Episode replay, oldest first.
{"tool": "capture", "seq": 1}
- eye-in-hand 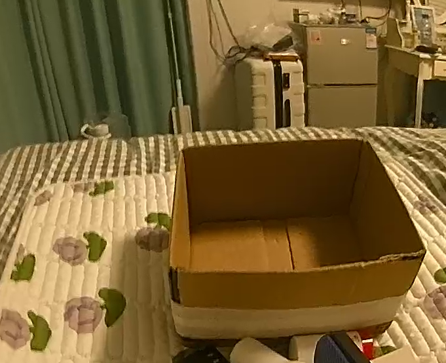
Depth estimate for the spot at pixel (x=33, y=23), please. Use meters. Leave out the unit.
1.97
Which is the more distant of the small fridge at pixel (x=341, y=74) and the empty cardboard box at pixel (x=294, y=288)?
small fridge
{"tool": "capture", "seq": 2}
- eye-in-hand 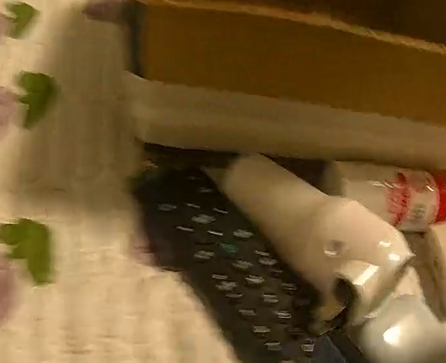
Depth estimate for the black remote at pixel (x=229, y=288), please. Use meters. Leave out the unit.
0.17
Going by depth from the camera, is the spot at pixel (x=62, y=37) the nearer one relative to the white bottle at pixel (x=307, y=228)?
no
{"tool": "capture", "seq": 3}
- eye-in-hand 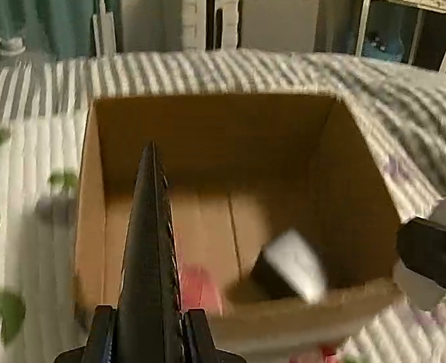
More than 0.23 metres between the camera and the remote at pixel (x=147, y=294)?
no
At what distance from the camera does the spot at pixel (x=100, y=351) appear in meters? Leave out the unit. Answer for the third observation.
0.09
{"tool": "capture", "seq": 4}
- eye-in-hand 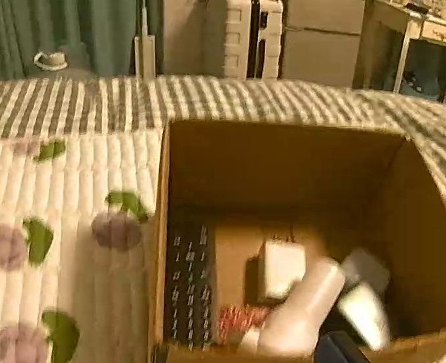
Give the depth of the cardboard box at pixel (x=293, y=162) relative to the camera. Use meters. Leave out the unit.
0.35
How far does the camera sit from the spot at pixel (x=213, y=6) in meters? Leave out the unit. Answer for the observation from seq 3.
1.67
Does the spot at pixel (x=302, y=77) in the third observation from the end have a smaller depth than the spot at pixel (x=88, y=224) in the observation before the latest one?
yes
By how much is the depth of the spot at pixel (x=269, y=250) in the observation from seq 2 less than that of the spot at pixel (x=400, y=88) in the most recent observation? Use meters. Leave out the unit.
1.77
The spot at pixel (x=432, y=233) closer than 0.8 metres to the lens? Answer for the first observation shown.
yes
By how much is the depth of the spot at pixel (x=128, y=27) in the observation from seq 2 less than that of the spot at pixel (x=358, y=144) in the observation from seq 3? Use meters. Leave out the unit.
0.18
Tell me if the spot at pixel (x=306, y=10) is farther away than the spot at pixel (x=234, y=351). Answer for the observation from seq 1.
yes
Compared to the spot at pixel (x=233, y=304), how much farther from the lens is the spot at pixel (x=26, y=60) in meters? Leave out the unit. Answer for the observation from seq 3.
1.07
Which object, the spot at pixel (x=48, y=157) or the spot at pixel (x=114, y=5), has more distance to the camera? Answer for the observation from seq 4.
spot at pixel (x=114, y=5)
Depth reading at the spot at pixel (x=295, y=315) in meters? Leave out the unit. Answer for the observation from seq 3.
0.22
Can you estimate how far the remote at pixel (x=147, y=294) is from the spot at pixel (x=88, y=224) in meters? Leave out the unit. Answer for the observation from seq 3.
0.17
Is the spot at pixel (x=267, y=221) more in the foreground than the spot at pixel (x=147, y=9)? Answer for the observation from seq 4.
yes
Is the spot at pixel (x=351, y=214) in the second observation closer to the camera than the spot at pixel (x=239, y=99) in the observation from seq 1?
yes
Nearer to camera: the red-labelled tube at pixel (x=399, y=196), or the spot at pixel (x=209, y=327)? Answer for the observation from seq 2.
spot at pixel (x=209, y=327)
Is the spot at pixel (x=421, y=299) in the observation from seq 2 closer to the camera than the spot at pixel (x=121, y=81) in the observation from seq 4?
yes
